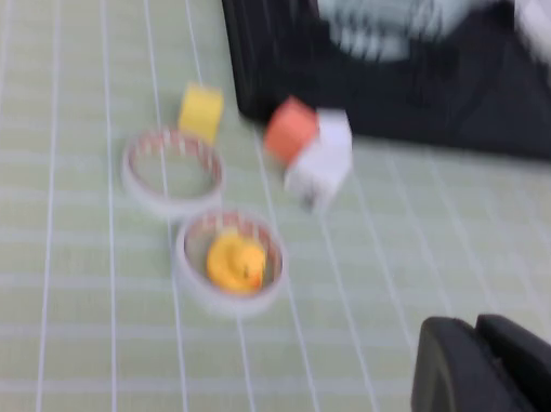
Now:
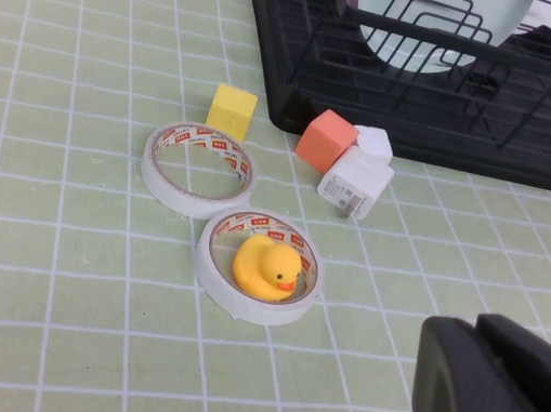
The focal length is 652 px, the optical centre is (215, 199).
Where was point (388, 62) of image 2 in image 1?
[348, 53]
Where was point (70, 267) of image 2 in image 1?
[61, 276]
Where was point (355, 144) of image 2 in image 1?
[317, 135]
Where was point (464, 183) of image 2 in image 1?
[423, 163]
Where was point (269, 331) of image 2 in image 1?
[240, 323]
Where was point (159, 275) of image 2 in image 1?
[141, 276]
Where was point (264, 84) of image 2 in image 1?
[233, 77]
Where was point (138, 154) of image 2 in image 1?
[117, 160]
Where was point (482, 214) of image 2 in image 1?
[438, 193]
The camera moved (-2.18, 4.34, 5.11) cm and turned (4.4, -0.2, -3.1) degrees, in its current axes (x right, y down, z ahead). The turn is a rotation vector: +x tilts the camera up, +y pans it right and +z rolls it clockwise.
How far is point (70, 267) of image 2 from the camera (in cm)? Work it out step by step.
In image 1: (61, 276)
Lens distortion: small
Corrected for the turn = (61, 276) rotated by (-4.4, 0.2, 3.1) degrees = (56, 319)
Parallax in y = 319 - 267 = 52 px
Pixels from centre = 319 - 199 = 120 px
Depth = (focal length * move down - pixels from centre * move ahead) / parallax = (652 * 4.34 - 120 * 5.11) / 52 = (2829.68 - 613.2) / 52 = 2216.48 / 52 = 42.6 cm
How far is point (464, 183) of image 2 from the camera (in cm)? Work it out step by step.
In image 1: (423, 163)
Lens distortion: small
Corrected for the turn = (423, 163) rotated by (-4.4, 0.2, 3.1) degrees = (426, 224)
Parallax in y = 224 - 183 = 41 px
Pixels from centre = 224 - 199 = 25 px
Depth = (focal length * move down - pixels from centre * move ahead) / parallax = (652 * 4.34 - 25 * 5.11) / 41 = (2829.68 - 127.75) / 41 = 2701.93 / 41 = 65.9 cm
